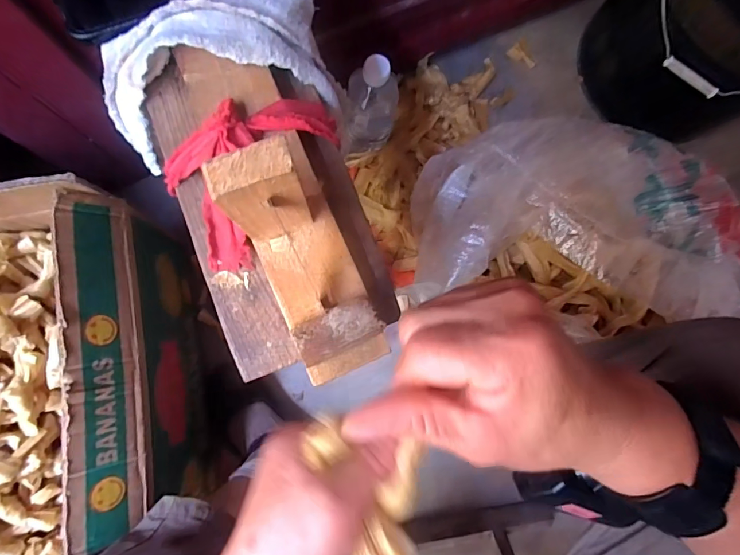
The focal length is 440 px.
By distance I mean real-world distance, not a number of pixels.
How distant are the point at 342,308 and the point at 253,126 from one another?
140 millimetres

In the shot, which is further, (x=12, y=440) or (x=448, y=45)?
(x=448, y=45)

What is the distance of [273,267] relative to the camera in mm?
301

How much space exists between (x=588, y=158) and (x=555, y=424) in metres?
0.40

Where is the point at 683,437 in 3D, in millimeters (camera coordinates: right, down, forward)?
(139, 71, 193)

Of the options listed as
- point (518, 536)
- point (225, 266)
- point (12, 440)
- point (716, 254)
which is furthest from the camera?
point (518, 536)

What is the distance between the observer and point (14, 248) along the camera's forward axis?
47.4 centimetres

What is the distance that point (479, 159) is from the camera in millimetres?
457

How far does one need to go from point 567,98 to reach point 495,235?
15.74 inches

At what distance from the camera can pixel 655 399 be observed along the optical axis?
200 millimetres

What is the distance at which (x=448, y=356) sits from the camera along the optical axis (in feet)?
0.55

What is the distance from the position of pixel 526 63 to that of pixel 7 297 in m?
0.78

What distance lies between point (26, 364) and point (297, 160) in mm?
333

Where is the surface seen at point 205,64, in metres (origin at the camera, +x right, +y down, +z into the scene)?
(-0.118, -0.154, 0.314)

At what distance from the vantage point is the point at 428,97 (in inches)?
26.95

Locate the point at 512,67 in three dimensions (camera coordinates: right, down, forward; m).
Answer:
(0.236, -0.347, 0.720)

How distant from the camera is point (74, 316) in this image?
0.40m

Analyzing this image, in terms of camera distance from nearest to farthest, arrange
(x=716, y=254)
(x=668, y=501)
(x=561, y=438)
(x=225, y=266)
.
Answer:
(x=561, y=438) → (x=668, y=501) → (x=225, y=266) → (x=716, y=254)

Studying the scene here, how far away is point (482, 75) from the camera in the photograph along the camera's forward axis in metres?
0.71

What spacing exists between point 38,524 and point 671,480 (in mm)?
540

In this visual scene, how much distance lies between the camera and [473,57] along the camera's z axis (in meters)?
0.71

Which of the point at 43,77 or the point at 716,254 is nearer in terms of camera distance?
the point at 43,77

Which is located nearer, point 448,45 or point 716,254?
point 716,254
